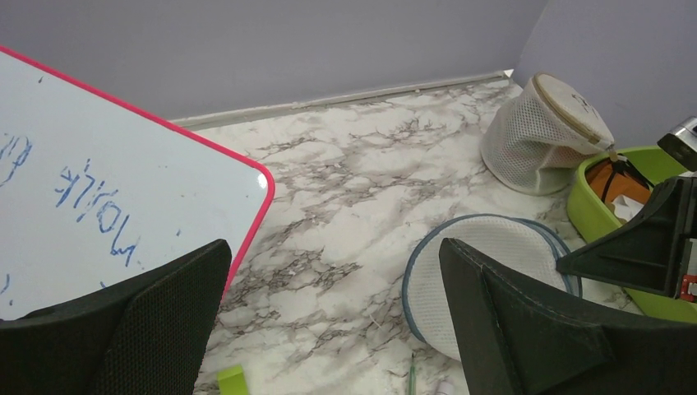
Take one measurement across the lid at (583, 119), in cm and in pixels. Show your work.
True span ≈ 14.9 cm
Edge pixels: (538, 73), (609, 145)
Span in the image = √((609 − 538)² + (145 − 73)²) = 101 px
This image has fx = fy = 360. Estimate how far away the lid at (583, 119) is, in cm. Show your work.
Depth = focal length × true span / span in the image = 360 × 14.9 / 101 = 53.1 cm
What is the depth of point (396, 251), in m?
0.496
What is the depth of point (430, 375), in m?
0.398
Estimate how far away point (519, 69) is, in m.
0.865
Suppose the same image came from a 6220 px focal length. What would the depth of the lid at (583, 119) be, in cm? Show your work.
Depth = focal length × true span / span in the image = 6220 × 14.9 / 101 = 917.6 cm
